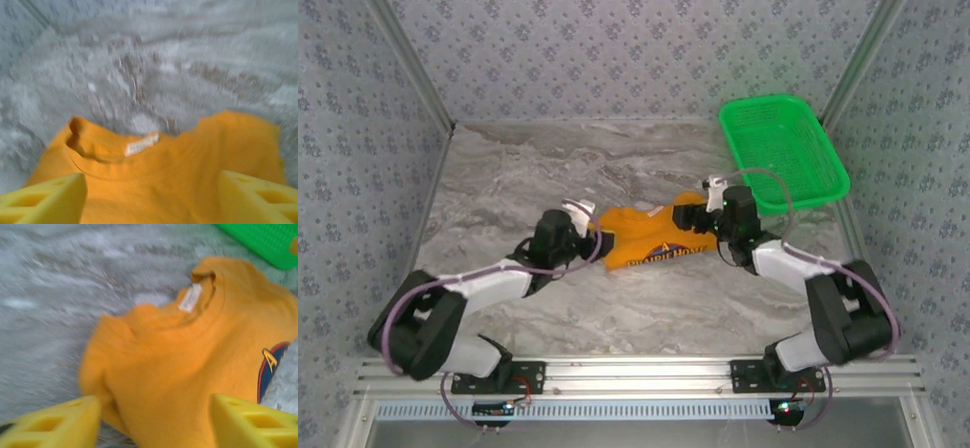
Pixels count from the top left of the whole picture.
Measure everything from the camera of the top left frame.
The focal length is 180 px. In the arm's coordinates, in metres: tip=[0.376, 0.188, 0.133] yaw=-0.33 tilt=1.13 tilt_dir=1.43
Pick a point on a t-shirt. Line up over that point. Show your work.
T-shirt: pixel (163, 182)
Going straight down, the gripper lands at: (187, 206)
Offset right in the picture ≈ -0.021 m
Offset up in the picture ≈ 0.024 m
Picture right, in the arm's axes = (cos(yaw), sin(yaw)) = (cos(-0.33), sin(-0.33)) = (0.946, -0.324)
Picture up, in the arm's axes = (-sin(yaw), cos(yaw)) = (0.324, 0.946)
Move = offset right · picture right + offset up · picture up = -0.021 · (0.946, -0.324) + 0.024 · (0.324, 0.946) = (-0.012, 0.030) m
Target = tip + move = (0.376, 0.188) + (-0.012, 0.030) = (0.364, 0.218) m
Distance to move = √((-0.012)² + 0.030²) = 0.032 m
Lined up before moving (within 0.02 m)? 0.032 ≥ 0.02, so no
